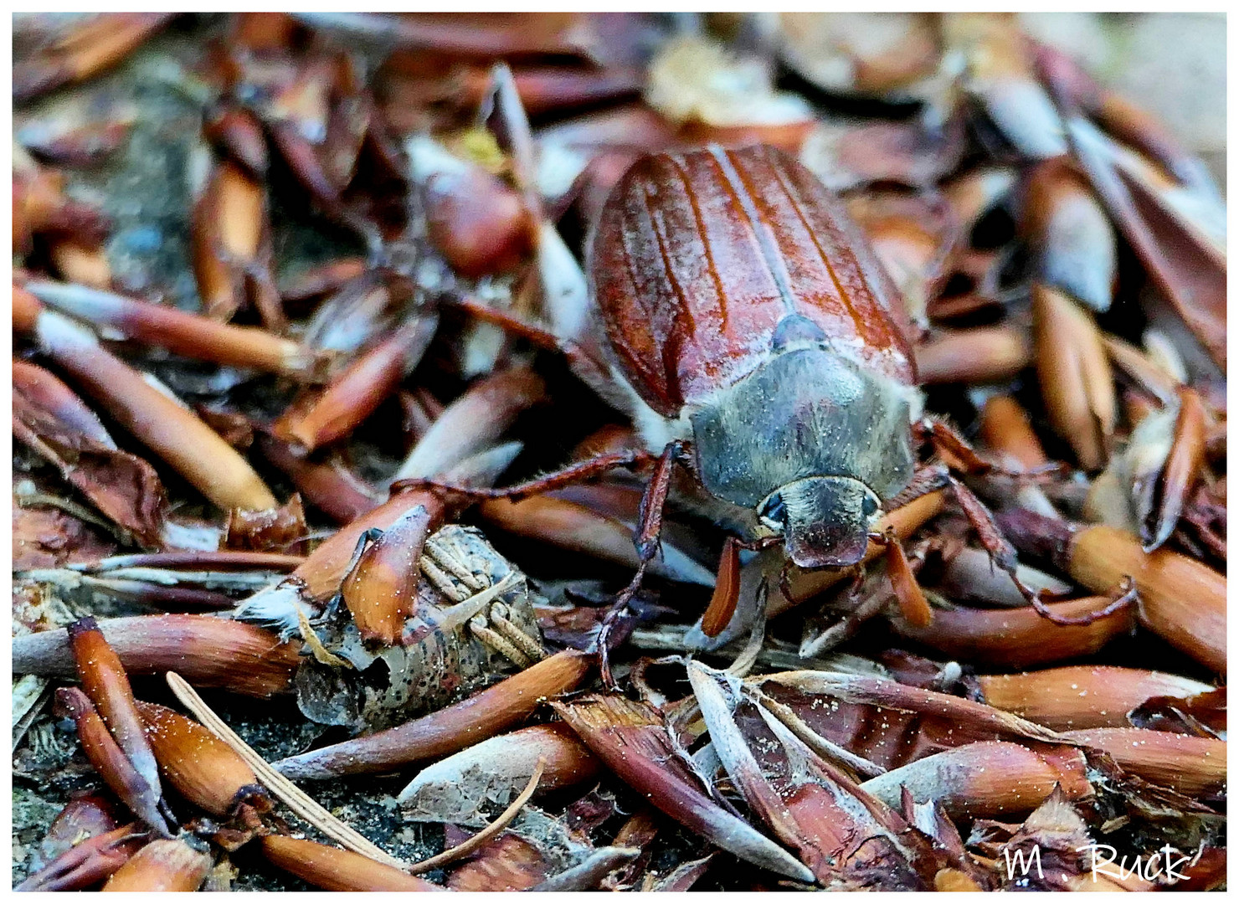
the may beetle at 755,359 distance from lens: 6.7 centimetres.
